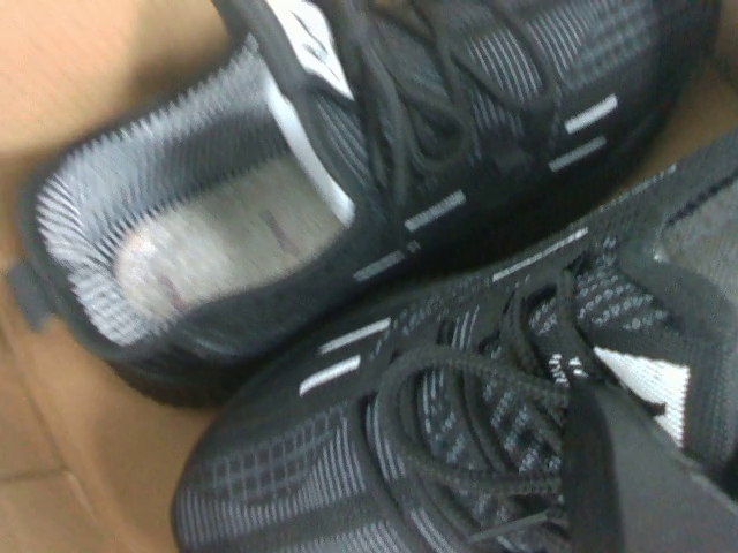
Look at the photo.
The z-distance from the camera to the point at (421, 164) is 21.8cm.
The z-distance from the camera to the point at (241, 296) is 21.4cm.
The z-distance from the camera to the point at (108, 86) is 24.3cm.
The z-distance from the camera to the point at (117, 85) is 24.5cm.
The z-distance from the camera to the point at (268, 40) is 18.2cm.
